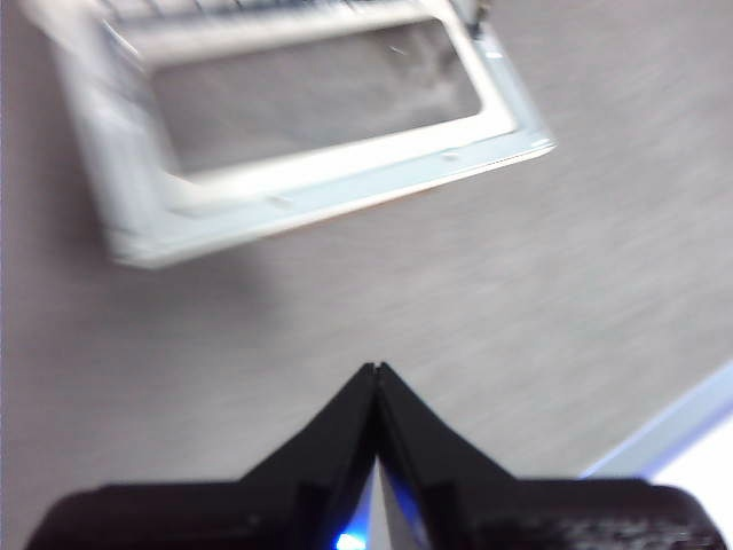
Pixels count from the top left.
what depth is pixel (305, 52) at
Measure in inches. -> Depth: 15.7 inches.
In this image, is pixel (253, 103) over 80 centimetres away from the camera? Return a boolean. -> False
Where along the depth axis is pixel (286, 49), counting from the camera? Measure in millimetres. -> 394 millimetres, roughly.
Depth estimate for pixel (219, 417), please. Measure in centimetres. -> Close to 30.1 centimetres.
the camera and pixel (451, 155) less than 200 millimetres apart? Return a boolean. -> False
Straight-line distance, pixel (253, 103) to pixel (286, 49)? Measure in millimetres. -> I get 57 millimetres.
